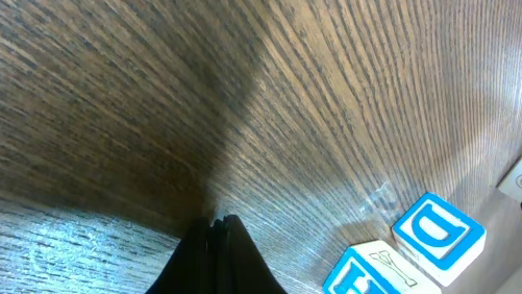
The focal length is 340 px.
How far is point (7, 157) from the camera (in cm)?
6.0
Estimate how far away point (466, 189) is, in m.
0.216
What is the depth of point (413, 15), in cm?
9.9
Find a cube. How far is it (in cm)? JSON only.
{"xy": [439, 236], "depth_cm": 16.5}
